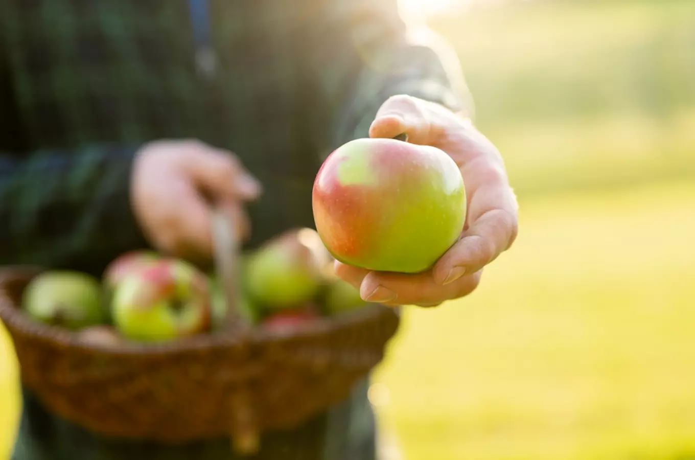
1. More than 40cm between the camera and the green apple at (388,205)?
yep
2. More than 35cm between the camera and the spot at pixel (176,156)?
yep
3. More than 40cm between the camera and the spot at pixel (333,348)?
yep
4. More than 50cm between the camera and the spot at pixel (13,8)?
yep
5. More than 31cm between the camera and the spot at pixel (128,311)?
yep
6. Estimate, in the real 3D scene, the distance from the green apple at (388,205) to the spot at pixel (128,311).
0.256m
